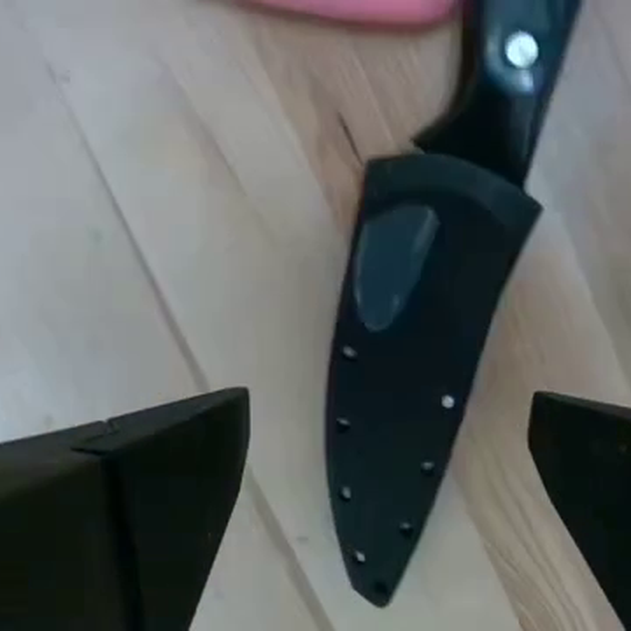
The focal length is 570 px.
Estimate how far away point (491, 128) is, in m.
0.108
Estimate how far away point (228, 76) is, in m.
0.120
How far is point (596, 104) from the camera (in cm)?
11.3
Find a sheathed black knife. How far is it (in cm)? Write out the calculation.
Location: (447, 209)
Opposite edges: (345, 276), (494, 306)
Size in pixels = √((494 - 345)² + (306 - 276)²) = 152 px
Actual size ≈ 3.0 cm
Distance = focal length × actual size / size in pixels = 570 × 3.0 / 152 = 11.2 cm
